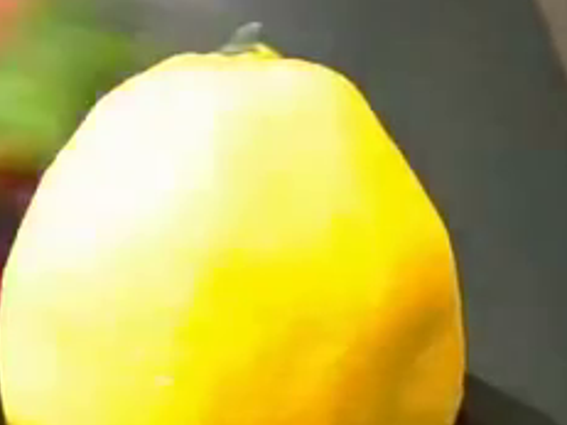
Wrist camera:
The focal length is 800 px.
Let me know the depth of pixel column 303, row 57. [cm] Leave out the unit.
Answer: 39.3
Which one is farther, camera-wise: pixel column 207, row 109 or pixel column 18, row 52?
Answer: pixel column 18, row 52
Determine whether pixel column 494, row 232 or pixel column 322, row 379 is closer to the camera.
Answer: pixel column 322, row 379
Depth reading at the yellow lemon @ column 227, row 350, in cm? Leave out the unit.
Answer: 7.2
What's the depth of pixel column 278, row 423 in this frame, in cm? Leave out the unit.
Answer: 7.3
